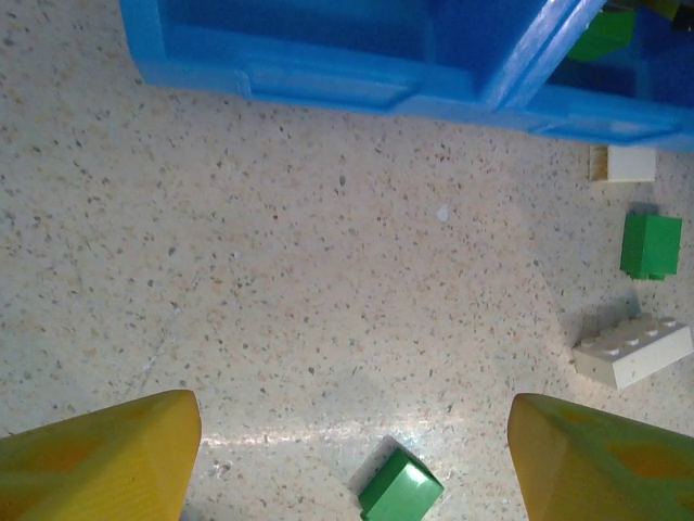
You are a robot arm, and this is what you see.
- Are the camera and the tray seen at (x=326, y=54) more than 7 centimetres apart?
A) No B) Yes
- B
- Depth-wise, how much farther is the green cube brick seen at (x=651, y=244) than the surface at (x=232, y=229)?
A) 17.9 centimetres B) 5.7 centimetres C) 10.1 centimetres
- B
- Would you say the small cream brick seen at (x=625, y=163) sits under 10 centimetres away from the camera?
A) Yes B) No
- B
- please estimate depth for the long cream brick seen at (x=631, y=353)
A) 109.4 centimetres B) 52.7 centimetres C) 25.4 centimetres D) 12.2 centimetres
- C
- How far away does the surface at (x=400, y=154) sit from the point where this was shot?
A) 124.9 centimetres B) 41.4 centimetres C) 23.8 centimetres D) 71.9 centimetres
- C
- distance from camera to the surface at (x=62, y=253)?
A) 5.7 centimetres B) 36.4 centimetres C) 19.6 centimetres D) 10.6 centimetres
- C
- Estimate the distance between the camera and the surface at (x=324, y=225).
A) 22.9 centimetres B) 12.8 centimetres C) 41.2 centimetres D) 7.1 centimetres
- A
